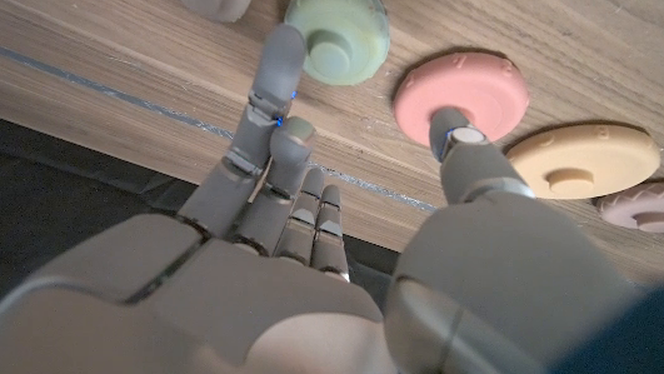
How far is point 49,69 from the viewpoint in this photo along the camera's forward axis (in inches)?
11.36

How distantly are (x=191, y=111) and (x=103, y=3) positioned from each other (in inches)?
4.61

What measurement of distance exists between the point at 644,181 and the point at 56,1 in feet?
1.588

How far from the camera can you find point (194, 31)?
0.667ft

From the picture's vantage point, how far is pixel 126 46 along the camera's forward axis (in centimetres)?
23.2

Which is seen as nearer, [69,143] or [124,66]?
[124,66]

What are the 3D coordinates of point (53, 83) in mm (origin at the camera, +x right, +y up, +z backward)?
(-327, 112, -311)

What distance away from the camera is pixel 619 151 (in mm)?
198

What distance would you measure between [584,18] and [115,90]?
0.394 metres

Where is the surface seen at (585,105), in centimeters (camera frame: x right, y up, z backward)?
(16.4, 4.8, -19.1)

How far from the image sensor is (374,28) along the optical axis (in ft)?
0.506

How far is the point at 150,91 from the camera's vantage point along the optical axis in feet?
0.933

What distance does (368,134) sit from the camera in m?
0.270

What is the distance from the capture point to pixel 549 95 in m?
0.190

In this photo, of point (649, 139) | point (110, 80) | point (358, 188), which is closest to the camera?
point (649, 139)

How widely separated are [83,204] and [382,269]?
1.933 ft

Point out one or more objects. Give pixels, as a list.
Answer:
- green ring [338, 29]

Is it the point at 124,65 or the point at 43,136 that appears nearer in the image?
the point at 124,65
